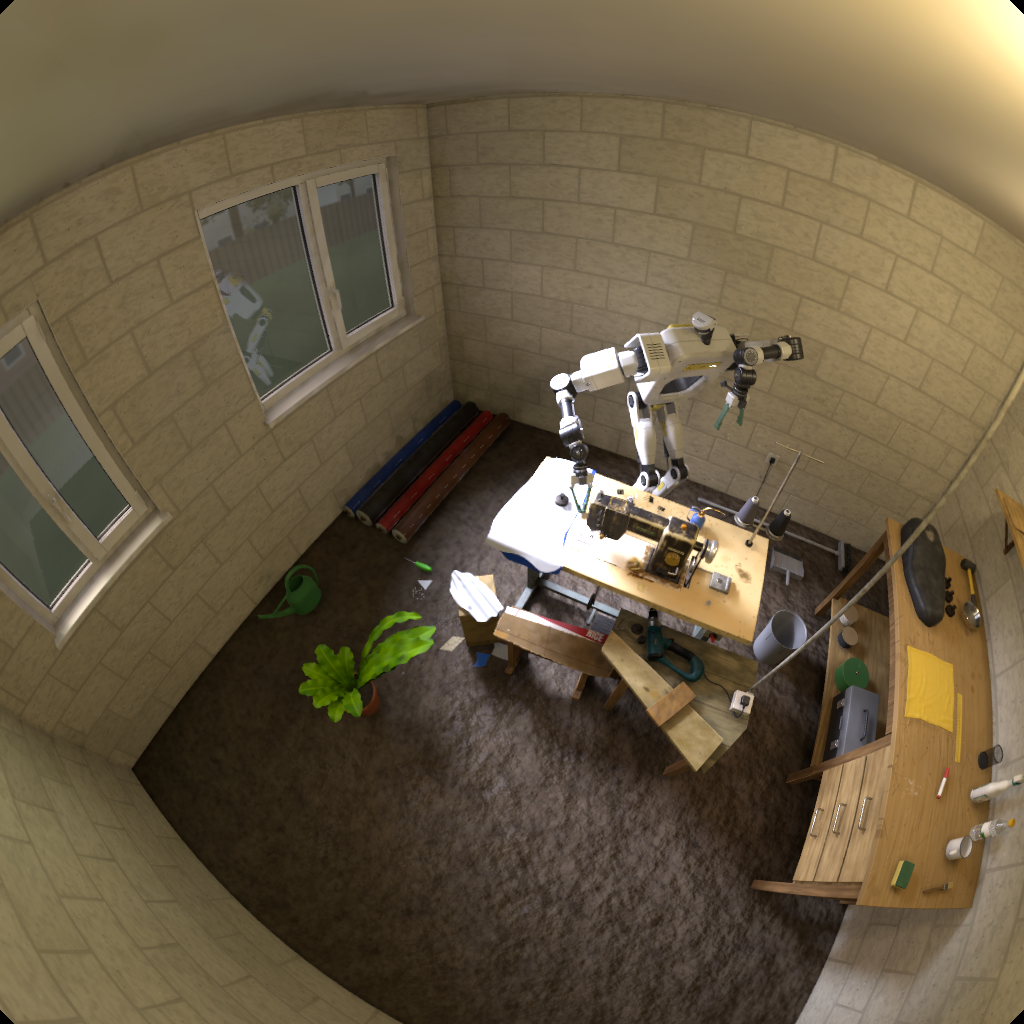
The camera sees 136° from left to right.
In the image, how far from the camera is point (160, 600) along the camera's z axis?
168.2cm

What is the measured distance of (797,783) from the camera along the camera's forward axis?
5.209 ft

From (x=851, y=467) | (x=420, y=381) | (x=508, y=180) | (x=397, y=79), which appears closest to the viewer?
(x=397, y=79)

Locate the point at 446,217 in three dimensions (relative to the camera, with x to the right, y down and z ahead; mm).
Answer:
(-449, -2018, 2451)

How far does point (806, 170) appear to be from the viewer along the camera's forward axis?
1278 mm

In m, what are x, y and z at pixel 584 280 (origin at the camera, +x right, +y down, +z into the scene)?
(0.450, -1.438, 2.385)

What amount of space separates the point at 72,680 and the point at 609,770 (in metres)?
2.713

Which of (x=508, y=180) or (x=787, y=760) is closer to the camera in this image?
(x=787, y=760)

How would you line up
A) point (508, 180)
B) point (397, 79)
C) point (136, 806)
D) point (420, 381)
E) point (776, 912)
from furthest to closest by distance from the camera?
point (420, 381) → point (508, 180) → point (136, 806) → point (776, 912) → point (397, 79)

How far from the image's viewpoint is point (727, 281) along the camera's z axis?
194.7cm

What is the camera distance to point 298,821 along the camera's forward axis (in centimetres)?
155.2

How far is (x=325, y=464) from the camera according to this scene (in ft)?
8.450

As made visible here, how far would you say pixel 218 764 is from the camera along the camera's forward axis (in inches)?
66.40

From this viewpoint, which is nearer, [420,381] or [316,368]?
[316,368]

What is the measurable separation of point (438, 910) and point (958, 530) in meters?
3.481

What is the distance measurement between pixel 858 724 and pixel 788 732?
0.445 metres

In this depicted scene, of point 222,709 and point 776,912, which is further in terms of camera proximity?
point 222,709

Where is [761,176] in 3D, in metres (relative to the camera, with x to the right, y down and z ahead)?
(1.252, -1.683, 1.434)

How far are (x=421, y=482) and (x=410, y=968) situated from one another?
289.8cm

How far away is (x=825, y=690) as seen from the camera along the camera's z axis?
5.625 feet

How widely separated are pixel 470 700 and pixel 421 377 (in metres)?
2.335

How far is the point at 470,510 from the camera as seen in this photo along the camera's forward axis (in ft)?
9.440

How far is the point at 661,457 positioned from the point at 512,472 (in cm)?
111.3
